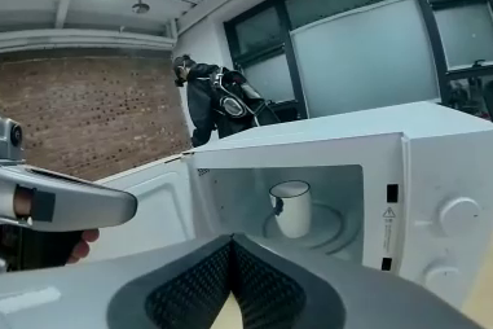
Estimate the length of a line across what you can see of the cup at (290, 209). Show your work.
True span ≈ 6.7 cm
Opposite edges: (274, 209), (311, 209)
Span in pixels = 311 − 274 = 37 px
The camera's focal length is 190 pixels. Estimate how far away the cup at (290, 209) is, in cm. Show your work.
Distance = focal length × true span / span in pixels = 190 × 6.7 / 37 = 34.4 cm
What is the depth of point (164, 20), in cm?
279.7
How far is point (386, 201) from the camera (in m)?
0.182
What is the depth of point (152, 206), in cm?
30.8
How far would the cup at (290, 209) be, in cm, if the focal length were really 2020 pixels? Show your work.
Distance = focal length × true span / span in pixels = 2020 × 6.7 / 37 = 365.8 cm
